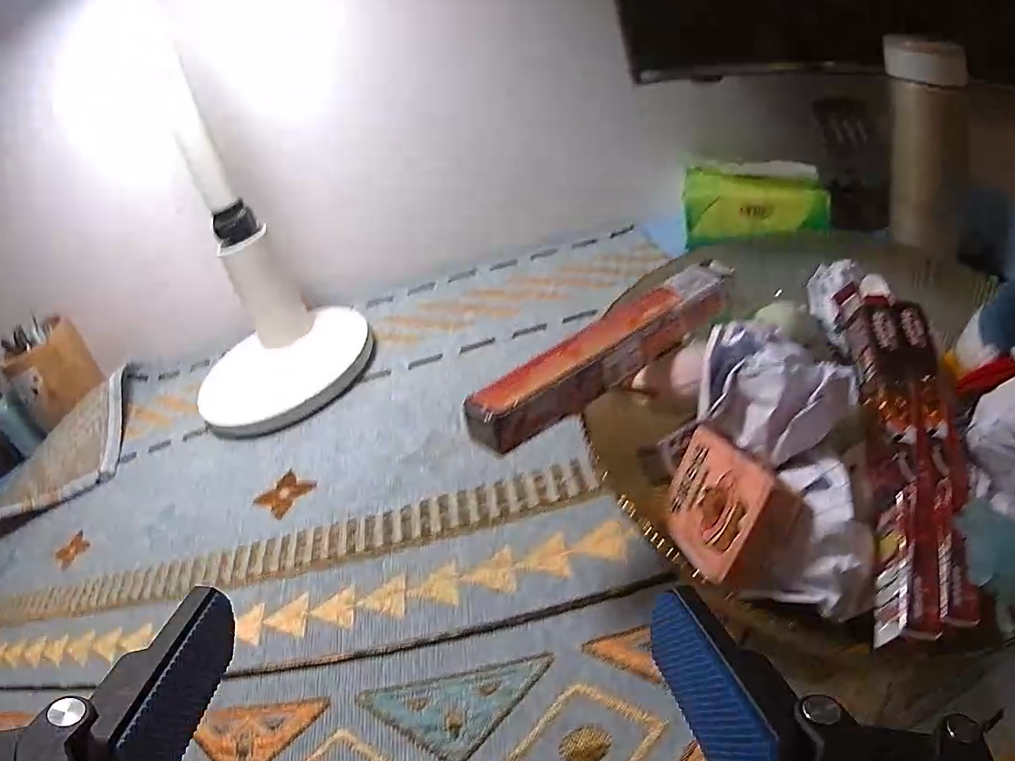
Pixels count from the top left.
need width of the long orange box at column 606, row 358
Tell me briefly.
Roughly 2.9cm.
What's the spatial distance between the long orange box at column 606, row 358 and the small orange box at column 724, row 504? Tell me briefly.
Approximately 7.4cm.
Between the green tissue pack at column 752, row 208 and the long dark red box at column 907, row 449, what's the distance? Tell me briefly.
About 31.5cm apart.
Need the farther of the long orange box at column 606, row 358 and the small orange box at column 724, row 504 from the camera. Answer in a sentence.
I think the long orange box.
